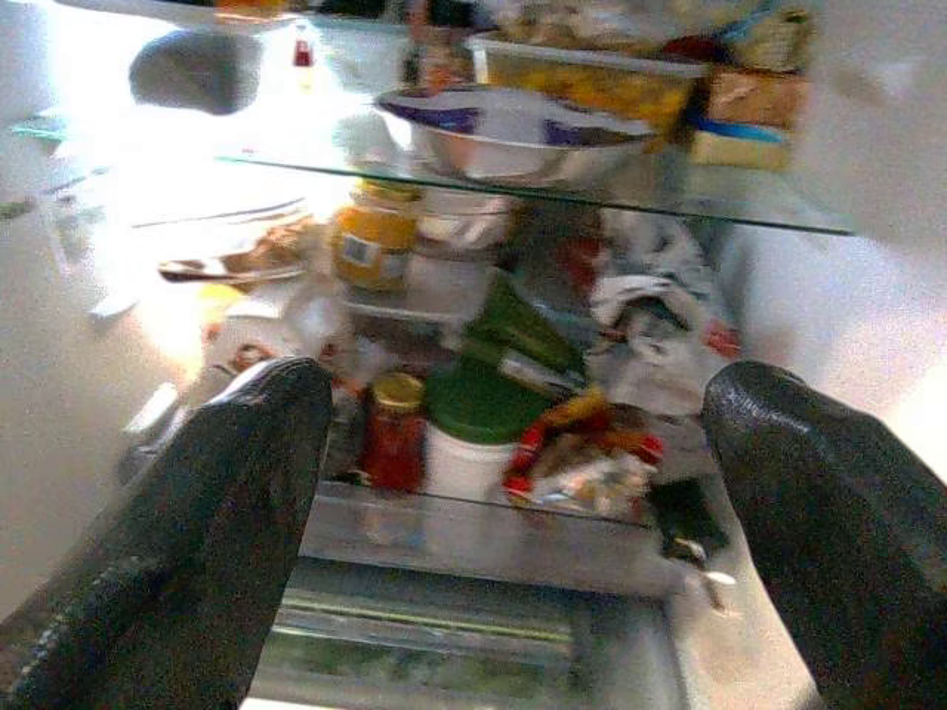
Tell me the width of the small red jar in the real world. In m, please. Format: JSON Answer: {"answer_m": 0.045}
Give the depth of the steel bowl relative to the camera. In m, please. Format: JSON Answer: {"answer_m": 0.305}
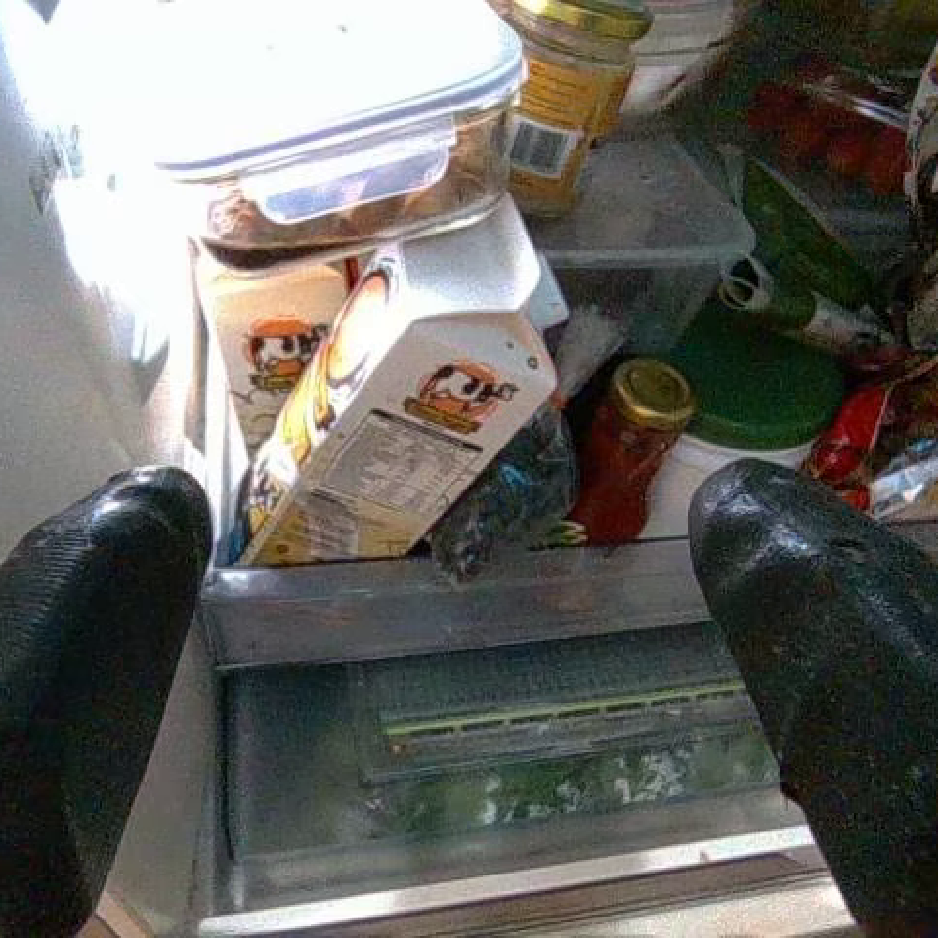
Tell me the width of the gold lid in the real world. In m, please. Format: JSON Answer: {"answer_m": 0.037}
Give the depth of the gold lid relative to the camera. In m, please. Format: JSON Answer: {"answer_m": 0.349}
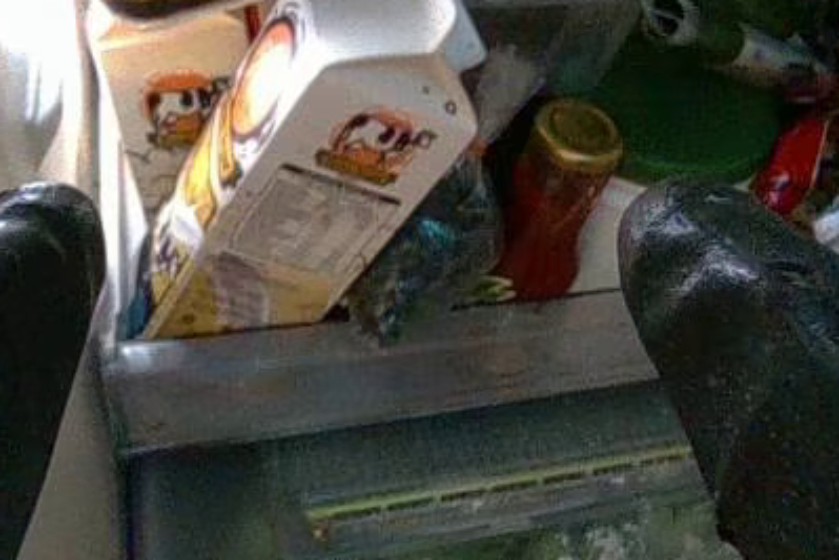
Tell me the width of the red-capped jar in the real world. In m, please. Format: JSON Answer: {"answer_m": 0.037}
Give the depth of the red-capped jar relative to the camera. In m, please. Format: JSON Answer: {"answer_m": 0.363}
